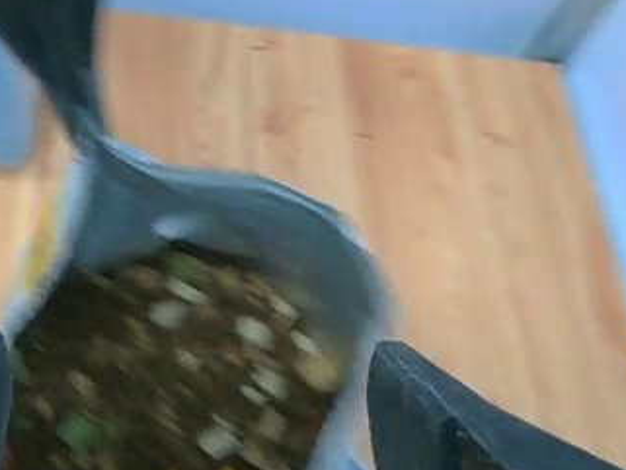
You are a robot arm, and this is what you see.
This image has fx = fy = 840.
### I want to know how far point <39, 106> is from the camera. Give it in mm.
approximately 625 mm

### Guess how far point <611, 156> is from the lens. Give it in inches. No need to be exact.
approximately 30 in

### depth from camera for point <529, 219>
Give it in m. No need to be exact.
approximately 0.71 m

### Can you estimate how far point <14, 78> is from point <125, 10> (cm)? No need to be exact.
approximately 23 cm

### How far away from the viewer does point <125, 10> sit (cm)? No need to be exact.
approximately 74 cm

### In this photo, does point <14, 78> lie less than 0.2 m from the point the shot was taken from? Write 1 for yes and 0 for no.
0

